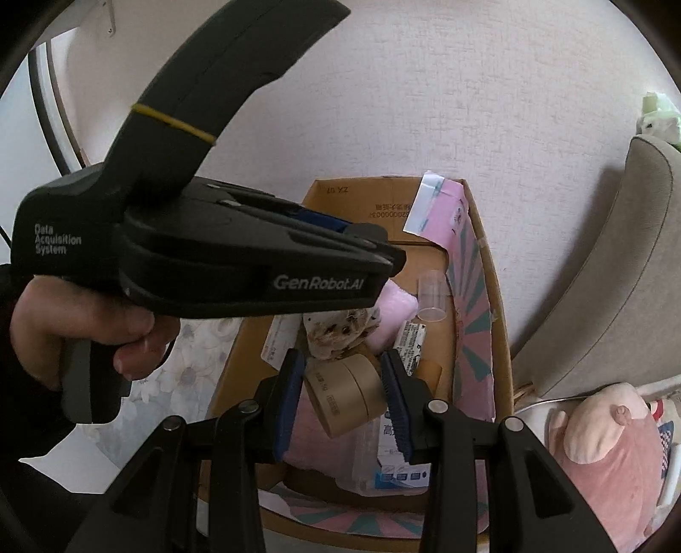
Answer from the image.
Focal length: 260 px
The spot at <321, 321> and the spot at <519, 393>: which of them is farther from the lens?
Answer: The spot at <519, 393> is deeper.
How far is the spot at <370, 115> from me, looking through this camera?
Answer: It's about 0.216 m away.
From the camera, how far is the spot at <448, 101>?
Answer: About 0.185 m from the camera.
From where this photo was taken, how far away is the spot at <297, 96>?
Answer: It's roughly 0.212 m from the lens.
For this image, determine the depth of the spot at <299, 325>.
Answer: It's about 0.201 m away.
